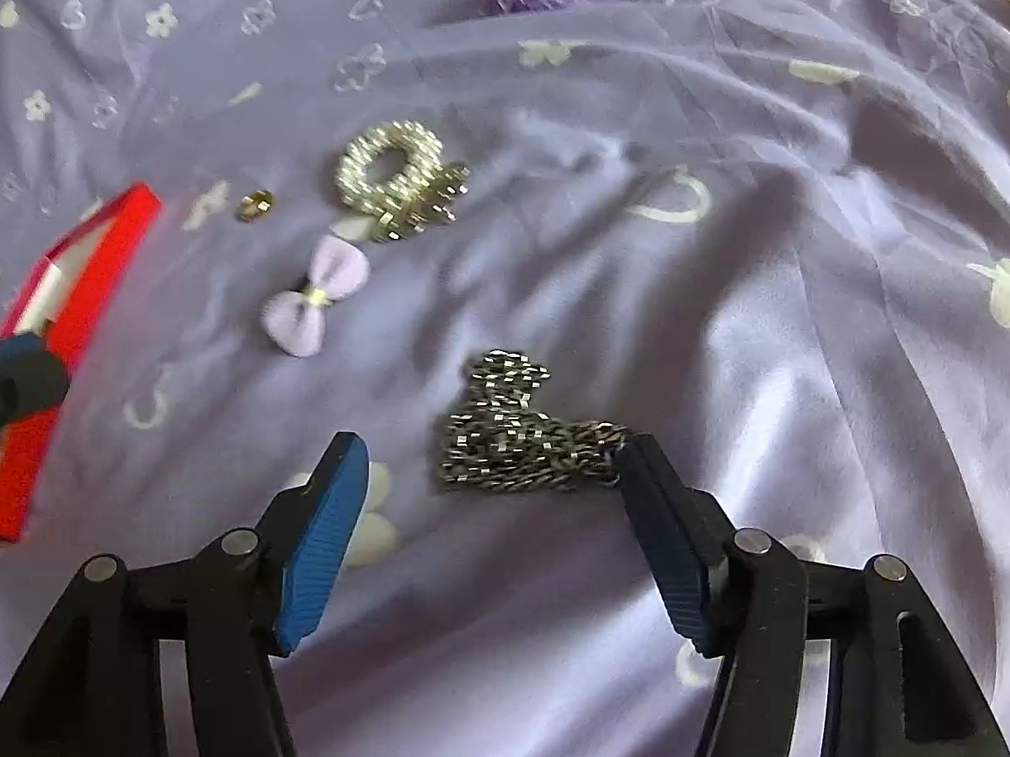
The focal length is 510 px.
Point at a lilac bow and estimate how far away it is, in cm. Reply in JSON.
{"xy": [338, 270], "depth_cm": 19.2}
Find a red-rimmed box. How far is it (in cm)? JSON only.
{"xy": [81, 285], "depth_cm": 25.9}
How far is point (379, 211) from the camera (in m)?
0.229
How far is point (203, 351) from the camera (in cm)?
21.2
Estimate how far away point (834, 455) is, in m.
0.107
